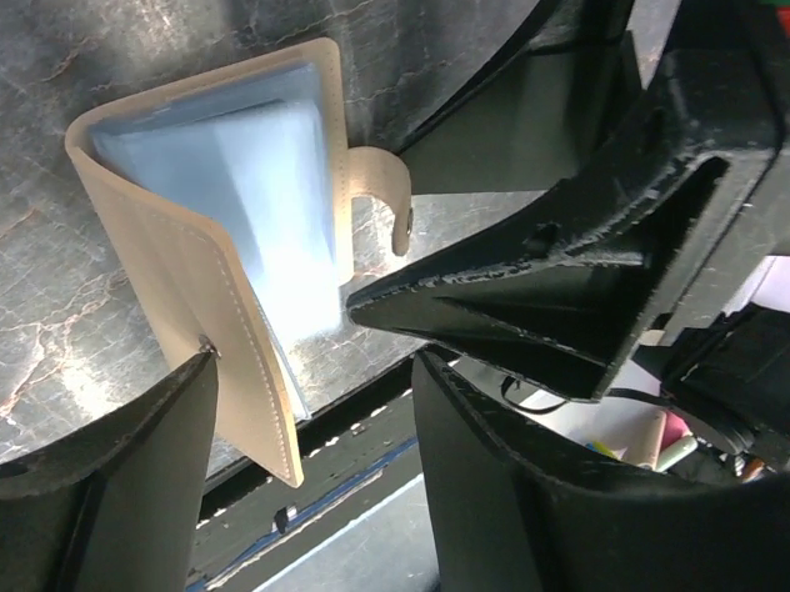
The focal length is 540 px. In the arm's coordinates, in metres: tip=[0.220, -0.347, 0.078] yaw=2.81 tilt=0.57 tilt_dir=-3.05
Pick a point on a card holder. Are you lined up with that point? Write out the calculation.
Card holder: pixel (181, 166)
Going straight down, the gripper lands at: (218, 245)
Error right in the picture: about -0.011 m
Error up in the picture: about 0.035 m
Picture right, in the arm's axes = (cos(yaw), sin(yaw)) = (cos(2.81), sin(2.81)) = (-0.946, 0.326)
Picture up, in the arm's axes = (-sin(yaw), cos(yaw)) = (-0.326, -0.946)
Move = error right * picture right + error up * picture up = -0.011 * (-0.946, 0.326) + 0.035 * (-0.326, -0.946) = (-0.001, -0.037) m
Goal = tip + move = (0.220, -0.347) + (-0.001, -0.037) = (0.219, -0.384) m
Length of the move = sqrt((-0.001)^2 + (-0.037)^2) = 0.037 m
Lined up (within 0.02 m)? 0.037 >= 0.02, so no
